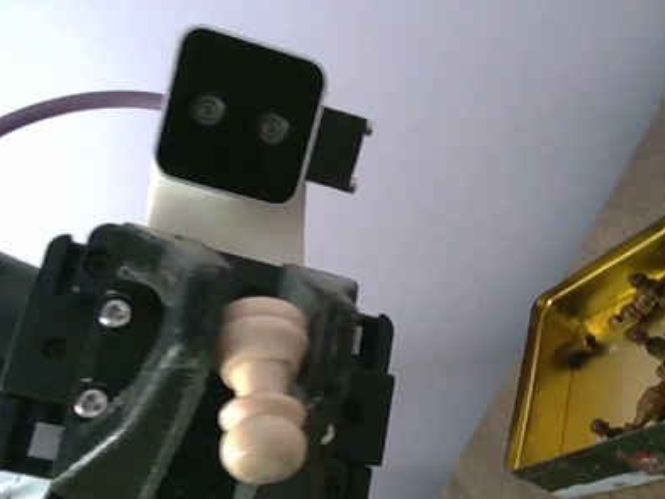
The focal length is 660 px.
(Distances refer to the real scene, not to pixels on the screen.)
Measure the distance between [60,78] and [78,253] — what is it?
1.815 feet

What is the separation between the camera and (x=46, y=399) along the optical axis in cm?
16.3

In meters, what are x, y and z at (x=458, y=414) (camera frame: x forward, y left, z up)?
(0.753, -0.146, -0.191)

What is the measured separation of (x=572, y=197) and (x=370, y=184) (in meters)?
0.228

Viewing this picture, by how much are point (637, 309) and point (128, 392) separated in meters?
0.480

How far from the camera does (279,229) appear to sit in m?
0.194

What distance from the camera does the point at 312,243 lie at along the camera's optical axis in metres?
0.720

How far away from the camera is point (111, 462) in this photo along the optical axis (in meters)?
0.125

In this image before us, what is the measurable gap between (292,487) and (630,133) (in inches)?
28.35

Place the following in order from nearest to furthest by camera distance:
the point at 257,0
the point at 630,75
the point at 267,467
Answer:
the point at 267,467 < the point at 257,0 < the point at 630,75

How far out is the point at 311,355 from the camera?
10.3 centimetres

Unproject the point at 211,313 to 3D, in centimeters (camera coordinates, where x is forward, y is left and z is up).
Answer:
(9.8, 1.8, -1.0)

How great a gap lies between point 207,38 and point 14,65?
1.854ft

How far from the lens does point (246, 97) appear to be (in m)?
0.186

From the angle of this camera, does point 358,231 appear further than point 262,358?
Yes

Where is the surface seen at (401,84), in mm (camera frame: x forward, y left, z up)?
(714, -72, 173)

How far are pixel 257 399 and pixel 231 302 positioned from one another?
2.0 centimetres

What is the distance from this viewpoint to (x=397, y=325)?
73.9 centimetres

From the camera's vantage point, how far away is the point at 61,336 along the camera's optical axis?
0.169 meters

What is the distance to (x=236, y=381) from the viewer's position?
97 mm

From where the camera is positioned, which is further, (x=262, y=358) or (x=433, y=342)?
(x=433, y=342)

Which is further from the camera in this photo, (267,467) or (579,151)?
(579,151)

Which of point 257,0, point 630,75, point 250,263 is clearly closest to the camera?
point 250,263
